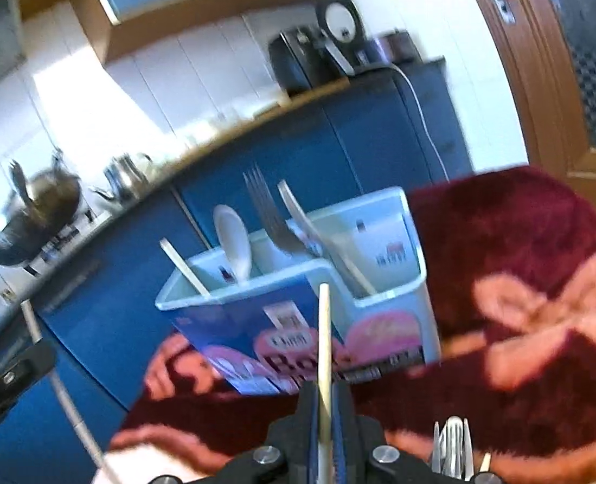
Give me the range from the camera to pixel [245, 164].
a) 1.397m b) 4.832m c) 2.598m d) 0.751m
d

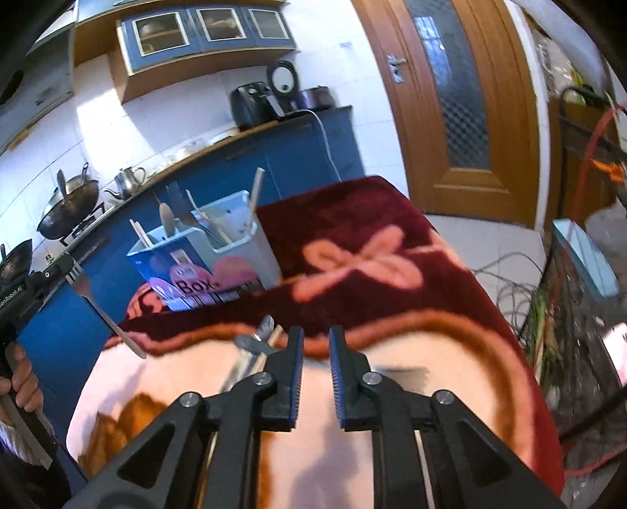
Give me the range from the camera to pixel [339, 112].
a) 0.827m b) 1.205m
b

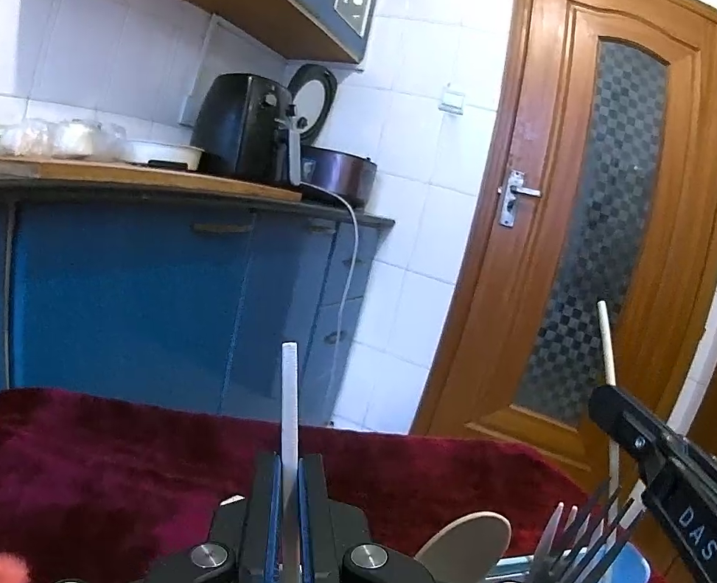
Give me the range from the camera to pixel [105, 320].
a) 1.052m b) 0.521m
b

